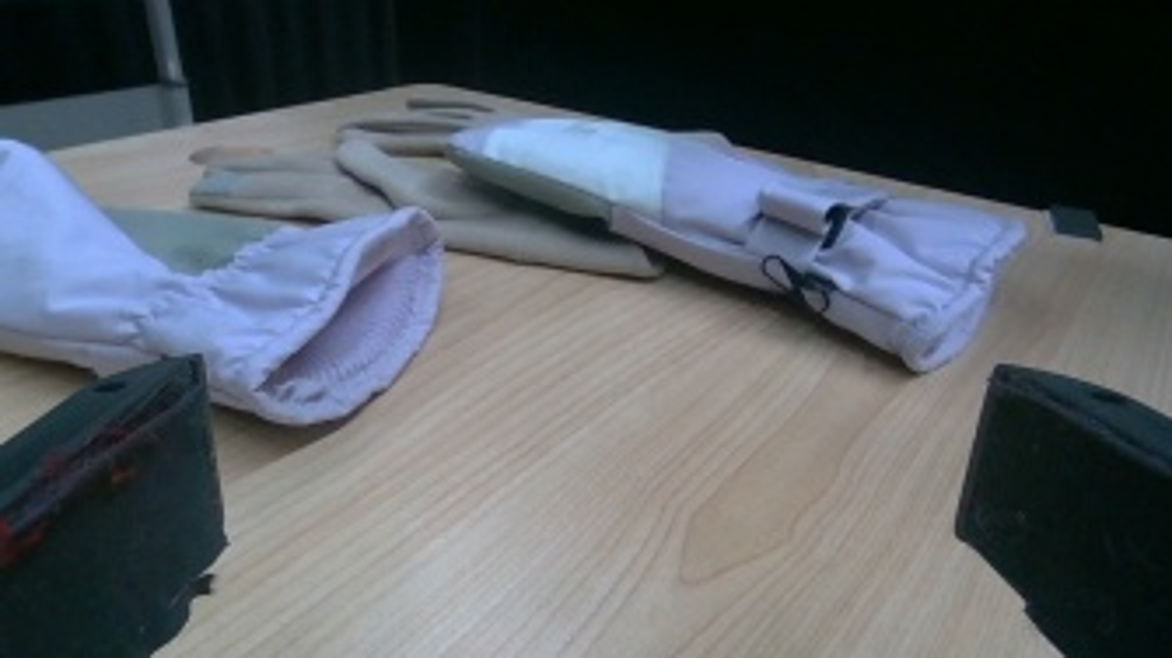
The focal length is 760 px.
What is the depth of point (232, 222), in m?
0.310
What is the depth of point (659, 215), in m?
0.305
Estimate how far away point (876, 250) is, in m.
0.267
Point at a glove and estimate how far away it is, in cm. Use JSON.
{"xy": [879, 260], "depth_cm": 26.5}
